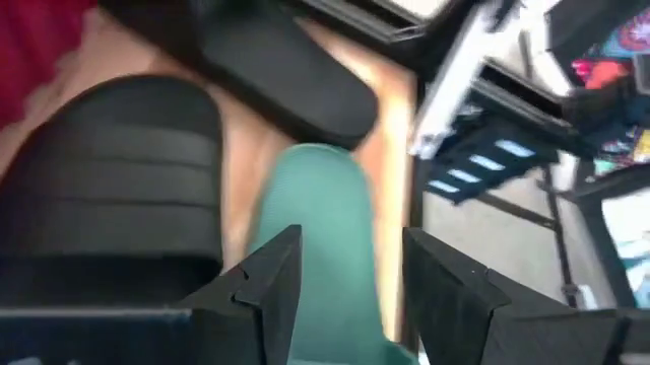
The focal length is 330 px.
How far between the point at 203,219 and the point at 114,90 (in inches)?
4.00

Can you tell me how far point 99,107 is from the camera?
0.195m

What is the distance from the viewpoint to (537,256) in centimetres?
167.9

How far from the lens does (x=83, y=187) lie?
17.3 centimetres

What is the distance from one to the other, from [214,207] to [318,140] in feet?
0.307

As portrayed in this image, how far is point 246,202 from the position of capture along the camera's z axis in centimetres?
22.7

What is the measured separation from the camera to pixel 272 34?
0.862ft

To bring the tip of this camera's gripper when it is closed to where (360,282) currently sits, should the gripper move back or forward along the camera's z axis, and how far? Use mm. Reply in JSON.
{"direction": "forward", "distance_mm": 101}

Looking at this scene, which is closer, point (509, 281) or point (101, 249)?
point (509, 281)

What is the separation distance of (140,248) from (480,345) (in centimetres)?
17.0

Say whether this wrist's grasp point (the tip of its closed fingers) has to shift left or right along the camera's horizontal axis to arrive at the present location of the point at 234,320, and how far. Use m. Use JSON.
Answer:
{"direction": "left", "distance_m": 0.023}

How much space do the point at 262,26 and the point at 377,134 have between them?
0.132 m

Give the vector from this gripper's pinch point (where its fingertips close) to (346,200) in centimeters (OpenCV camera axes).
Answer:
(0.3, -0.9, 12.3)

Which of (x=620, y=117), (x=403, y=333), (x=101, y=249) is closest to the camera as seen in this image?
(x=101, y=249)

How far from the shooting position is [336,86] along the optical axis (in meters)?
0.270

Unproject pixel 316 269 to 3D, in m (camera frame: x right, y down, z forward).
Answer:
(-0.007, 0.051, 0.201)

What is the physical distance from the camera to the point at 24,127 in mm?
191

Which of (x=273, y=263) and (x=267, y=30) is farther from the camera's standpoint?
(x=267, y=30)

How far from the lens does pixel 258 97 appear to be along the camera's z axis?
0.789 ft

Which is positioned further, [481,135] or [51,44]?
[481,135]

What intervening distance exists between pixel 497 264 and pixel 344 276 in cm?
158.5

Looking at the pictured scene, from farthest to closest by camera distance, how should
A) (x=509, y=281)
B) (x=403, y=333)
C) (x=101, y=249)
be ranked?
1. (x=403, y=333)
2. (x=101, y=249)
3. (x=509, y=281)

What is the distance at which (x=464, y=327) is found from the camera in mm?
68

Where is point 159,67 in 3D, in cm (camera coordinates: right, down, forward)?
(-12.3, -8.7, 24.0)

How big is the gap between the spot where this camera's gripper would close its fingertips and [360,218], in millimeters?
123

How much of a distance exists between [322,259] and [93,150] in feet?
0.476

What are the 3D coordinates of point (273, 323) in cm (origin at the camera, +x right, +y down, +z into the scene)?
(-1.1, 2.9, 6.8)
